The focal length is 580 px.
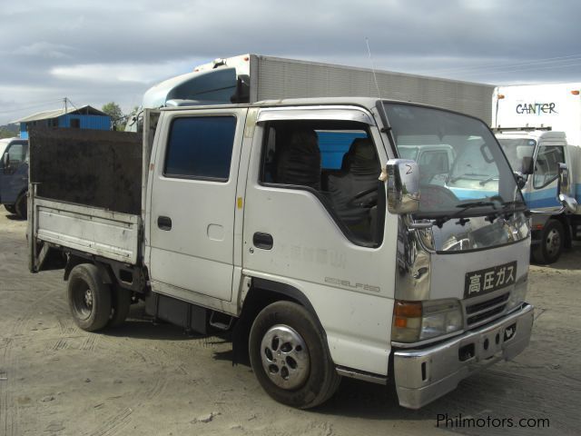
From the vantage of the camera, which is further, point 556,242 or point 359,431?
point 556,242

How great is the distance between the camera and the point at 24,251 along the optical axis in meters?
11.2

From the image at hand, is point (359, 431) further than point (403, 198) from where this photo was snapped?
Yes

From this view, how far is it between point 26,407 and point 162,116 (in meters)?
2.53

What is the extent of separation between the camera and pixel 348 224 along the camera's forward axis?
3.78 m

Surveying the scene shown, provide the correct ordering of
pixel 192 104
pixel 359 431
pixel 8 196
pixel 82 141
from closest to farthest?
pixel 359 431, pixel 82 141, pixel 192 104, pixel 8 196

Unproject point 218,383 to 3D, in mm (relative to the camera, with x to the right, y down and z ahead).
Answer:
(-589, 1353, 4715)

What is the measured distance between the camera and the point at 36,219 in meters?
6.56

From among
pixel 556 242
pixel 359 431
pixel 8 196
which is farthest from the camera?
pixel 8 196

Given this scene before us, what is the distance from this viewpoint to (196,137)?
4699 mm

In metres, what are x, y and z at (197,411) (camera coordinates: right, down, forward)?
(-0.68, 1.40, 4.20)

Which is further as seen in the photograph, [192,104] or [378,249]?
[192,104]

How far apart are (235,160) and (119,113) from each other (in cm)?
7943

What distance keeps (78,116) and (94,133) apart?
3484 cm

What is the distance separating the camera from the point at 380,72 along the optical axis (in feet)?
36.9

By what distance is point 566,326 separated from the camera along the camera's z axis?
251 inches

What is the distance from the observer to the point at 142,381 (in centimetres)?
476

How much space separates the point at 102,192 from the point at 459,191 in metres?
4.33

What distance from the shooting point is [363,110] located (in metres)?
3.69

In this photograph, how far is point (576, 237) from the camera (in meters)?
11.0

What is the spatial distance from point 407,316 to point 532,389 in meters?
1.84

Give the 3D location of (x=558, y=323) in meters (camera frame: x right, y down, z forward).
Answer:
(3.02, 1.19, 6.50)

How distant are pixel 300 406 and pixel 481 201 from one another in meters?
1.93
